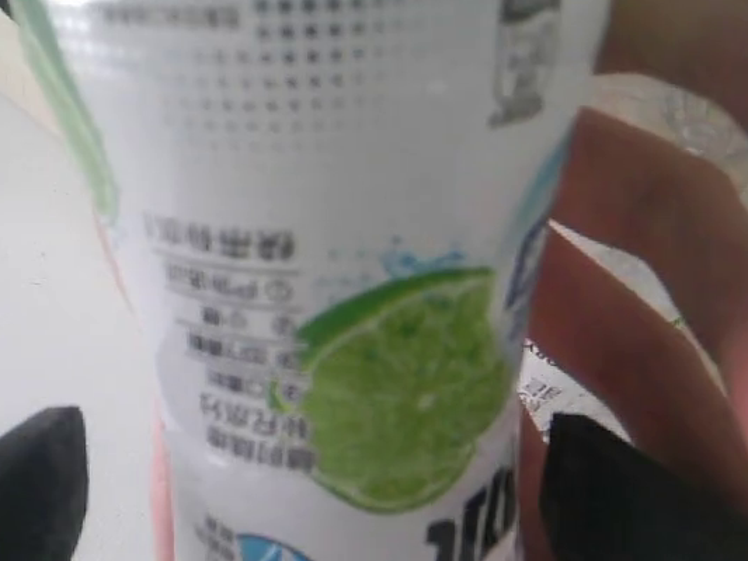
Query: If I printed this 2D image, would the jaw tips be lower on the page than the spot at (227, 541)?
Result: No.
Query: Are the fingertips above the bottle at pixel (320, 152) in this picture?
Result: No.
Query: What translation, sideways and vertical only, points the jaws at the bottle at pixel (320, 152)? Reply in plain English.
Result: To line the gripper up with the bottle at pixel (320, 152), it should move 0.00 m left and 0.06 m up.
